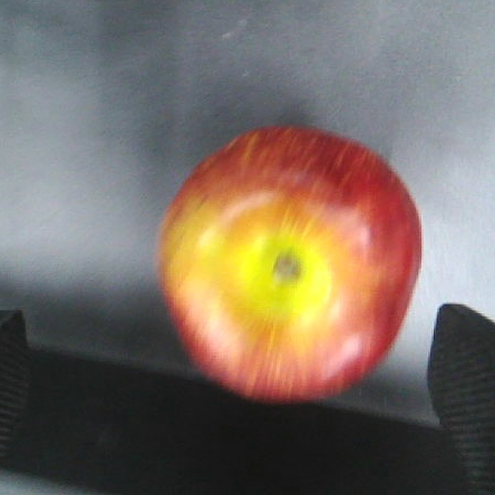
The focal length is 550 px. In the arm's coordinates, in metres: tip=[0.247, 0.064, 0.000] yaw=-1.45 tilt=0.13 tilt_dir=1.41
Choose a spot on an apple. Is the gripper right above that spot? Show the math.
Apple: pixel (290, 264)
Where the gripper would land: (238, 310)
Offset right in the picture ≈ 0.013 m
Offset up in the picture ≈ 0.013 m
Picture right, in the arm's axes = (cos(yaw), sin(yaw)) = (cos(-1.45), sin(-1.45)) = (0.121, -0.993)
Picture up, in the arm's axes = (-sin(yaw), cos(yaw)) = (0.993, 0.121)
Move = offset right * picture right + offset up * picture up = 0.013 * (0.121, -0.993) + 0.013 * (0.993, 0.121) = (0.014, -0.011) m
Goal = tip + move = (0.247, 0.064) + (0.014, -0.011) = (0.261, 0.053) m
Length of the move = sqrt(0.014^2 + (-0.011)^2) = 0.018 m
Lined up (within 0.02 m)? 0.018 < 0.02, so yes
